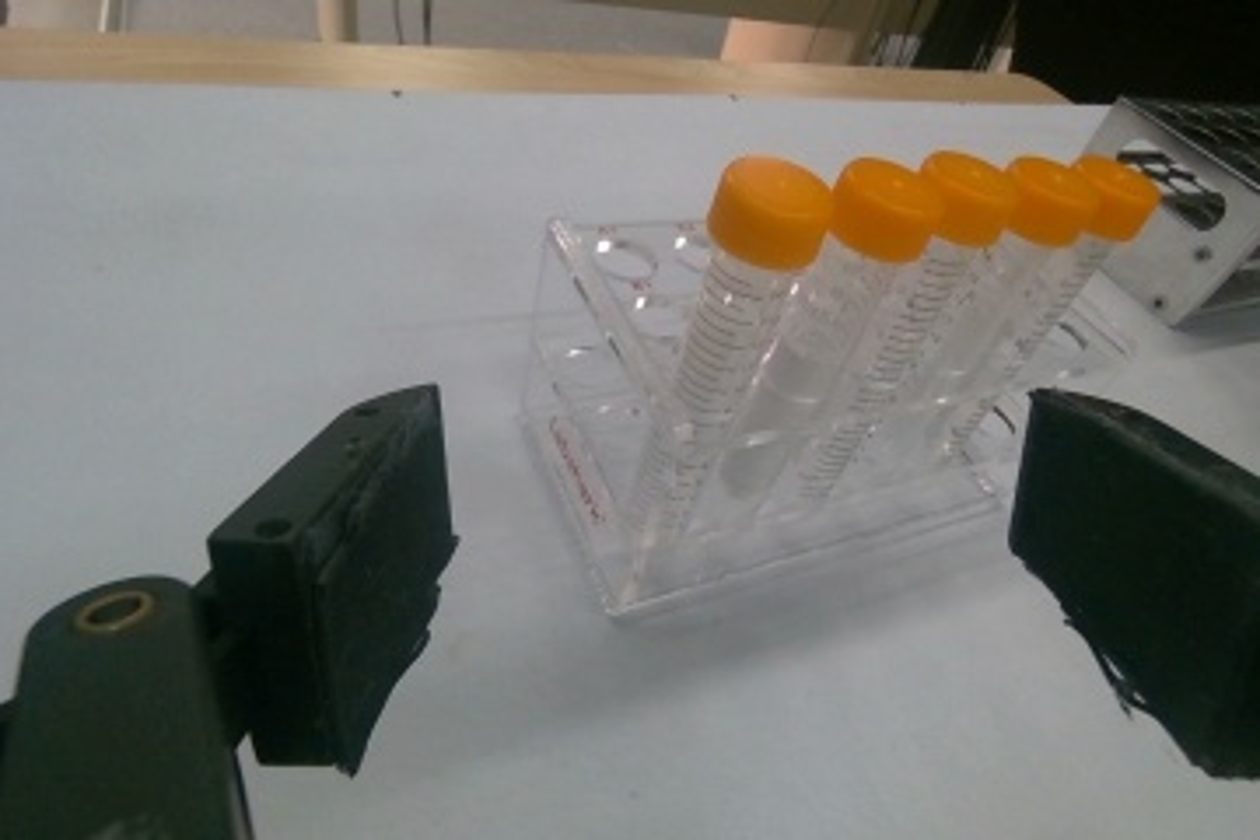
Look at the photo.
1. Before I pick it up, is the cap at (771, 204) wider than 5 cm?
No.
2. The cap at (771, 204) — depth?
The cap at (771, 204) sits about 127 mm away.
